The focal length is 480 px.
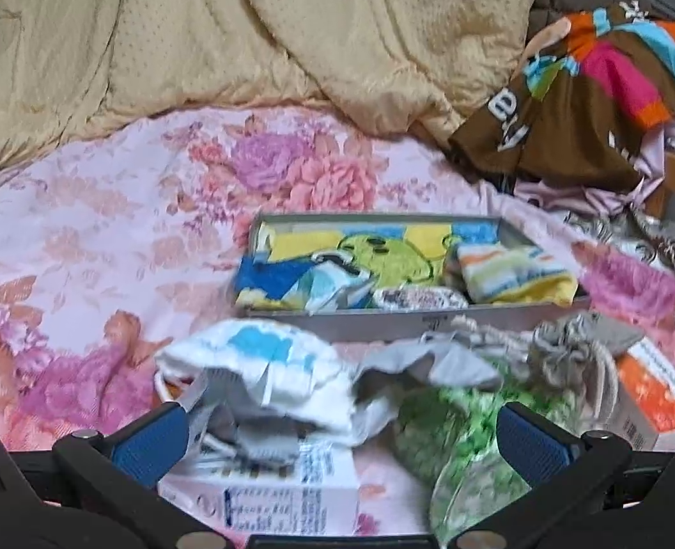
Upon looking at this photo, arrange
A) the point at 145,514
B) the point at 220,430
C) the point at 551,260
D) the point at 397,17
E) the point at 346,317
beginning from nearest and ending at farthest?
the point at 145,514 → the point at 220,430 → the point at 346,317 → the point at 551,260 → the point at 397,17

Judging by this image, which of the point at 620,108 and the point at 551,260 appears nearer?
the point at 551,260

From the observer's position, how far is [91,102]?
691 millimetres

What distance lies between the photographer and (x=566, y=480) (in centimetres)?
7.4

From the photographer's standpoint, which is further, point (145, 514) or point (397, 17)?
point (397, 17)

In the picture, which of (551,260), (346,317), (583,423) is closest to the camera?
(583,423)

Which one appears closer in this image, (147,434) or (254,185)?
(147,434)

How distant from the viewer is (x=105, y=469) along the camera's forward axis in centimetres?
7.7

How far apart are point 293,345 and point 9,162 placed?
22.05 inches

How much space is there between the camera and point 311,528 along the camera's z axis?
24.0cm

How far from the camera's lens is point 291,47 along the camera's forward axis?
82.0 cm

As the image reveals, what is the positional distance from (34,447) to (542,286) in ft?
1.487

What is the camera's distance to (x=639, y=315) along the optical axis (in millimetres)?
468

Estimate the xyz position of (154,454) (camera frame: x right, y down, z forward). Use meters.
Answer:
(-0.048, 0.046, 0.111)

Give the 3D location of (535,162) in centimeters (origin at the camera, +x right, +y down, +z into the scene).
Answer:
(30.5, -17.4, 68.3)

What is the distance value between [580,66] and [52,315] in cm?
79.0

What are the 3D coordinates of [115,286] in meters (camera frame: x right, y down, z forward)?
(-0.197, 0.009, 0.394)

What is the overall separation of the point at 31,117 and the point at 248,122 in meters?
0.385

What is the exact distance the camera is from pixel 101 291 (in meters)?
0.375

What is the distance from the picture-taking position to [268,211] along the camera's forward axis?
0.660 metres

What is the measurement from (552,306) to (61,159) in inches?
24.97

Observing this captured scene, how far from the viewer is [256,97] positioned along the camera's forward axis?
2.505 feet

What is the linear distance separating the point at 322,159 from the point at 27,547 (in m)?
0.725
